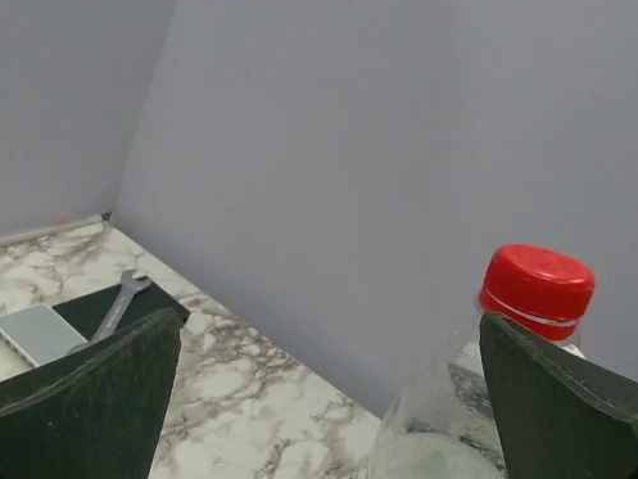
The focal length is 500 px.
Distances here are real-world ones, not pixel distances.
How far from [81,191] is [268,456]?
0.543 m

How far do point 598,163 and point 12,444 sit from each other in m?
0.678

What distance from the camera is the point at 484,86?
2.129ft

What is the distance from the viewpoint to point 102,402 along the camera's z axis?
105 mm

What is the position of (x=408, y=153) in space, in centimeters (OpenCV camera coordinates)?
(12.8, -12.2, 71.2)

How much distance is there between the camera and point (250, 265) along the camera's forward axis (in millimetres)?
869

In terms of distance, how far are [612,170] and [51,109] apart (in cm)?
75.6

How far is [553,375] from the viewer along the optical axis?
92mm

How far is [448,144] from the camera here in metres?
0.685

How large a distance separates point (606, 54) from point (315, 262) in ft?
1.617

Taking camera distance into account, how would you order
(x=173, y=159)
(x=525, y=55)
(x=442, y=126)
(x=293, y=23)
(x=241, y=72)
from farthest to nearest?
(x=173, y=159) > (x=241, y=72) > (x=293, y=23) > (x=442, y=126) > (x=525, y=55)

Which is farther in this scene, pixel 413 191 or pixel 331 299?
pixel 331 299

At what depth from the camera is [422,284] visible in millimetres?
747

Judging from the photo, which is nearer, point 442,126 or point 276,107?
point 442,126

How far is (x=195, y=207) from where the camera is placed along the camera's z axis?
0.890 metres

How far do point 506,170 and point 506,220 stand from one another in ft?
0.224

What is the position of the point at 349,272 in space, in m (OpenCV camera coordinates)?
(0.049, 0.053, 0.795)

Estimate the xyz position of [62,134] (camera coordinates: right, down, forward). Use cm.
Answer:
(-37.7, -15.5, 76.9)

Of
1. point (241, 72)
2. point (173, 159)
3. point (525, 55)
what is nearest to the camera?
point (525, 55)

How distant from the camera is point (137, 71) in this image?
2.713ft

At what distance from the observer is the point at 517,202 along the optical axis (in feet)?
2.178

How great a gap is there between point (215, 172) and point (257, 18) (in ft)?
0.819

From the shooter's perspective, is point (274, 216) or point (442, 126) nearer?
point (442, 126)
